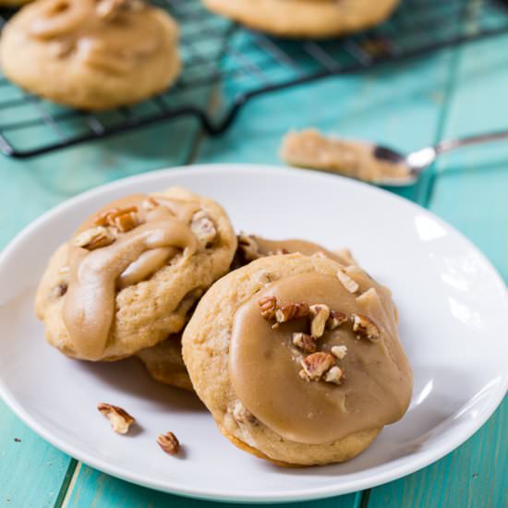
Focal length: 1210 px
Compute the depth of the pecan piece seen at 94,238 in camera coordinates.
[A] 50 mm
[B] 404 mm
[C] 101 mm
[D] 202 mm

[B]

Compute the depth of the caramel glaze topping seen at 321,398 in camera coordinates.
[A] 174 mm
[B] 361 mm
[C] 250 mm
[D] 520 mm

[B]

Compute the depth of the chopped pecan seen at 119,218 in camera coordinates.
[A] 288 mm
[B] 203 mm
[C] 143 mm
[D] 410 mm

[D]

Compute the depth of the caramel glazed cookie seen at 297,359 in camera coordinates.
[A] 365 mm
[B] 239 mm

[A]

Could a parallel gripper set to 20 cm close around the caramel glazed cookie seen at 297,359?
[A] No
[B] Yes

[B]

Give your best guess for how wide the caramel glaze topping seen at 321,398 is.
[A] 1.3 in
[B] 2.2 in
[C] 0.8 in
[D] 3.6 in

[B]

